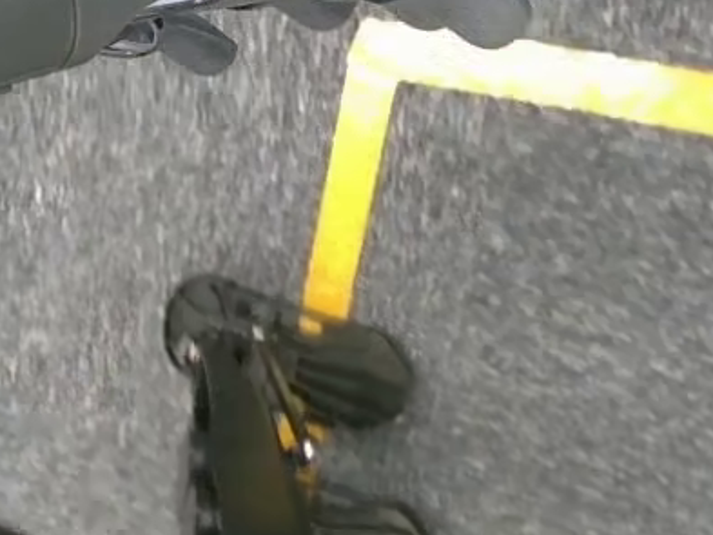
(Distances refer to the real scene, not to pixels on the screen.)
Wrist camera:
| the spot at pixel [385, 262] distance from the spot at pixel [648, 521] | 102 millimetres |
| the spot at pixel [127, 490] depth estimate | 267 millimetres |
| range to the spot at pixel [8, 488] | 280 millimetres |
